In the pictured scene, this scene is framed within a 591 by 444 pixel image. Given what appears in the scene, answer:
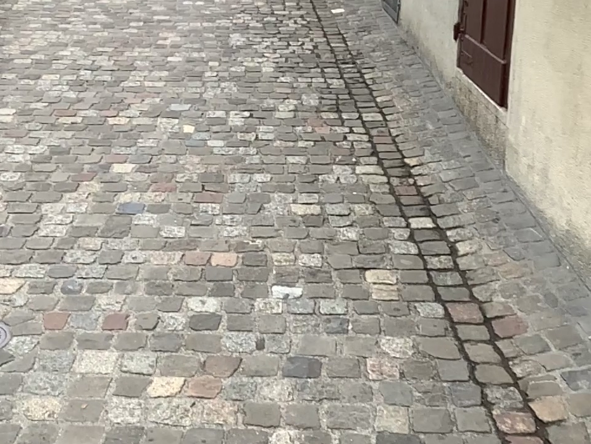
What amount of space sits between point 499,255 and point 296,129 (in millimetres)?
1457

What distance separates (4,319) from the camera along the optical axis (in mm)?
2842

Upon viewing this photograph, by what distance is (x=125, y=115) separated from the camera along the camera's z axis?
4606mm

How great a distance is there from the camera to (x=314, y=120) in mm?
4553

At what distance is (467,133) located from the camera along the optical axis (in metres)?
4.32

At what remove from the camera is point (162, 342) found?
2736 mm

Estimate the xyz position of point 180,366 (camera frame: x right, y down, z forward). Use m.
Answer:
(-0.30, 0.38, 2.63)

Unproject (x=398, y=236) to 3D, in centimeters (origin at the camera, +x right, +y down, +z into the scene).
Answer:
(35, 5, 341)

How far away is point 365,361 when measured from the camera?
2.67 m

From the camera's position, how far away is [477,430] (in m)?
2.41

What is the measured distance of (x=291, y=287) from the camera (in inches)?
120

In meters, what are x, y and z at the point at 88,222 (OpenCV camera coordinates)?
(-0.73, 0.00, 3.47)

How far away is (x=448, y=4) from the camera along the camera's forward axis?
4.84 metres
